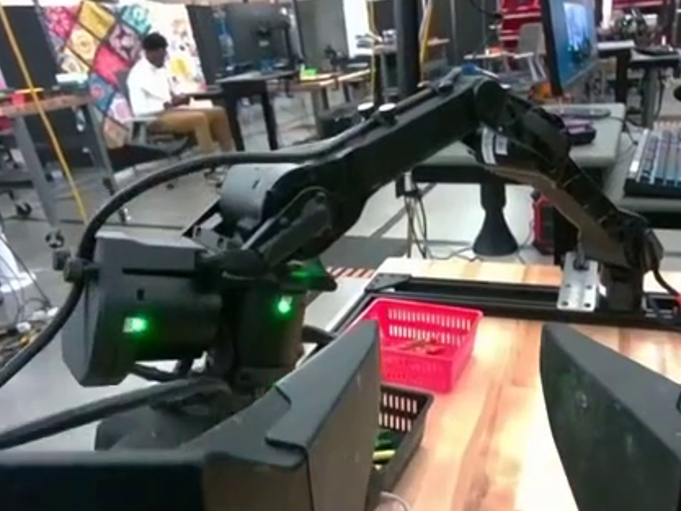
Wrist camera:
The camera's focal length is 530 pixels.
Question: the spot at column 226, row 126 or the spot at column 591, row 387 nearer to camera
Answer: the spot at column 591, row 387

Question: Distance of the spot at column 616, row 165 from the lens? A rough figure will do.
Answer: 40 inches

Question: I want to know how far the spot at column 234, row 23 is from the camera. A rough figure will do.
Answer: 159 inches

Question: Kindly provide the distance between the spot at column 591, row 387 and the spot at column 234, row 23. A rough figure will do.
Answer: 173 inches

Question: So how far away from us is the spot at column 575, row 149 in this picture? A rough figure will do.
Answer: 38 inches

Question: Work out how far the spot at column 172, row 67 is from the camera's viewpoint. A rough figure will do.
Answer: 200 inches

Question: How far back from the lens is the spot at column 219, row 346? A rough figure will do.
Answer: 13 inches

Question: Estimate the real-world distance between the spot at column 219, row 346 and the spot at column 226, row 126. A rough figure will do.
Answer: 183 inches

